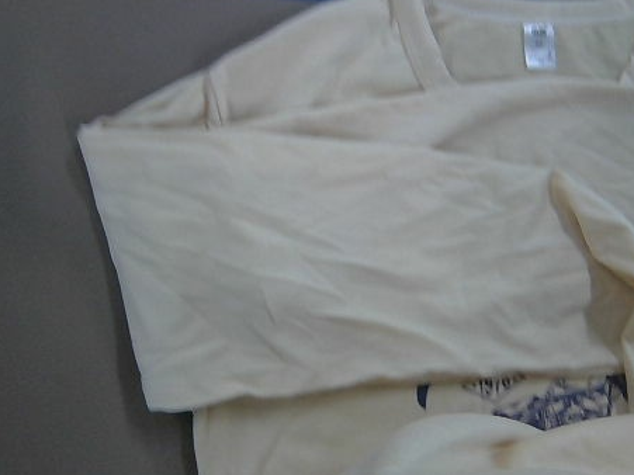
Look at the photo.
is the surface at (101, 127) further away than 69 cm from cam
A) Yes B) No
B)
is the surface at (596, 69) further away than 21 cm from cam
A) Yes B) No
A)
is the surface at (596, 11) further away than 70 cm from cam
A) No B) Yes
A)
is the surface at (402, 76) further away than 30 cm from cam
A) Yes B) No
A)
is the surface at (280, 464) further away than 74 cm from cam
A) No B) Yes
A)
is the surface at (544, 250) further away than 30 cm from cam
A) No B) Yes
B)
